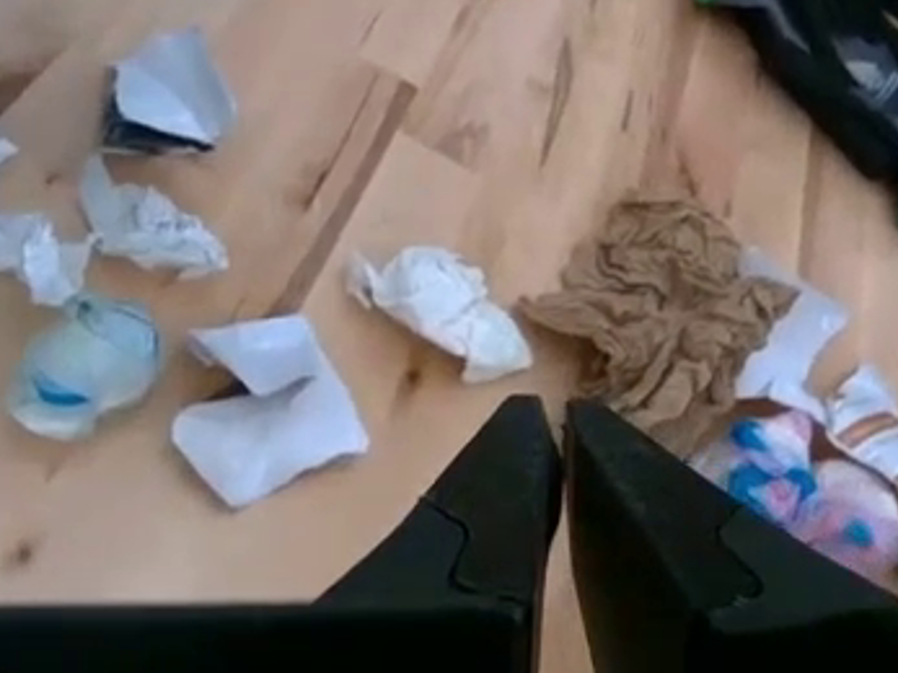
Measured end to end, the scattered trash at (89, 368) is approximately 5 centimeters.
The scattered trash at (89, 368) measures 3 centimeters across.
